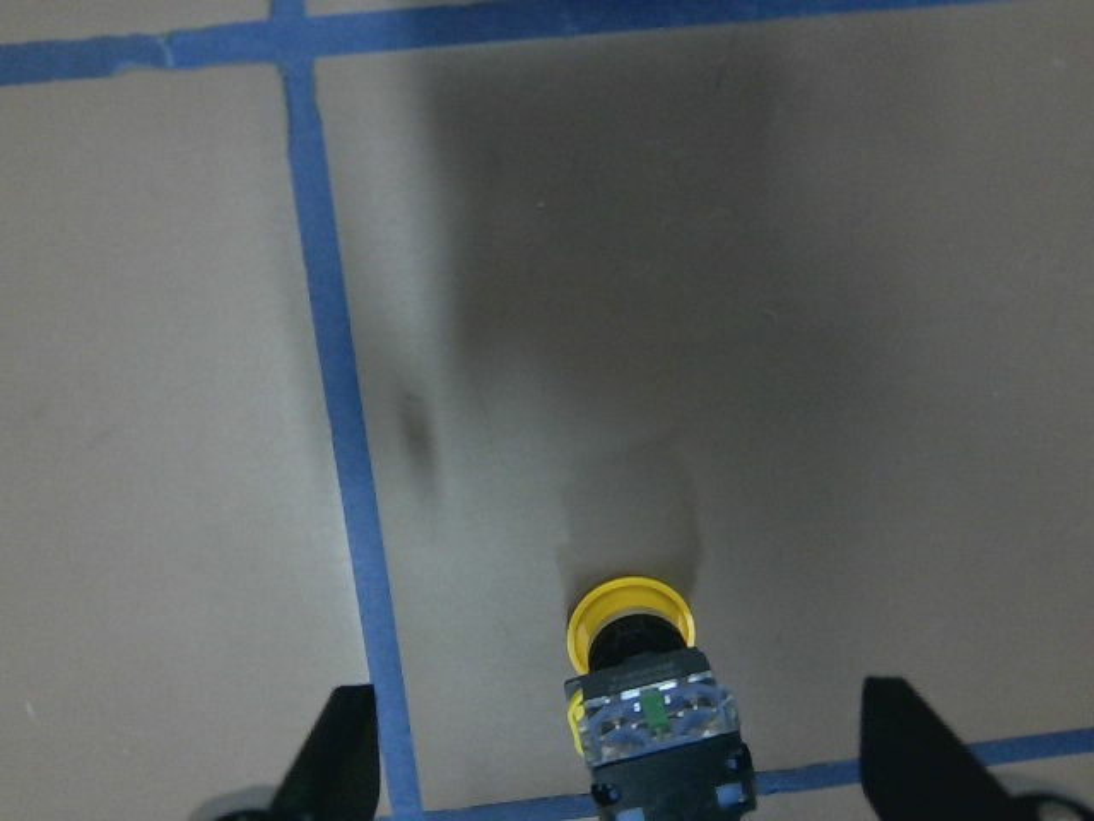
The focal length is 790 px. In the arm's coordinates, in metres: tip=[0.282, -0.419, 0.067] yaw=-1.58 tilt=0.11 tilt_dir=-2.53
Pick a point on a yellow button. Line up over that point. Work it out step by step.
Yellow button: at (648, 702)
Where the gripper would land: (578, 552)
Offset right in the image ≈ 0.011 m
Offset up in the image ≈ -0.014 m
Image right, in the arm's axes = (cos(yaw), sin(yaw)) = (cos(-1.58), sin(-1.58)) = (-0.009, -1.000)
Image up, in the arm's axes = (-sin(yaw), cos(yaw)) = (1.000, -0.009)
Move = offset right × image right + offset up × image up = 0.011 × (-0.009, -1.000) + (-0.014) × (1.000, -0.009) = (-0.014, -0.011) m
Target = tip + move = (0.282, -0.419) + (-0.014, -0.011) = (0.268, -0.430) m
Distance to move = √((-0.014)² + (-0.011)²) = 0.018 m
Lined up before the move (within 0.02 m)? 0.018 < 0.02, so yes
